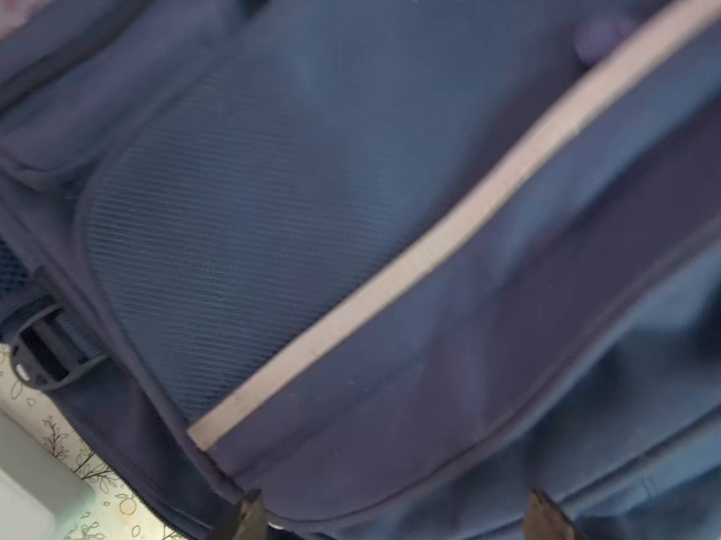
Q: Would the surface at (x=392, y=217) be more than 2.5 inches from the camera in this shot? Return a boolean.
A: True
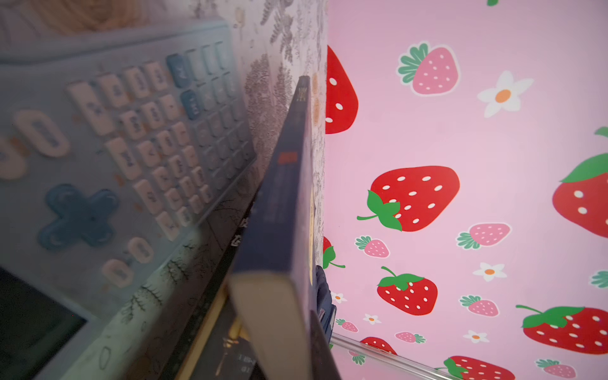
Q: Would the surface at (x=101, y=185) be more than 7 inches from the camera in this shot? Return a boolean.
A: False
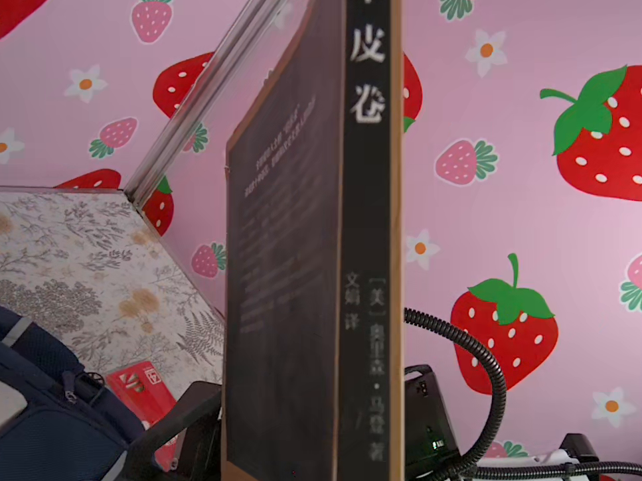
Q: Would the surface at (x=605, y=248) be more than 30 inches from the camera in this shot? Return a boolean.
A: False
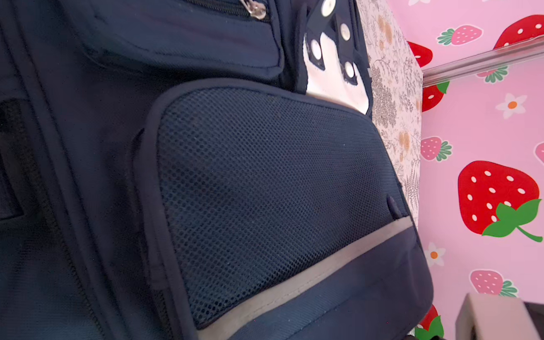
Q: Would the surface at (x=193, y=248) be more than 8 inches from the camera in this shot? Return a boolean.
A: False
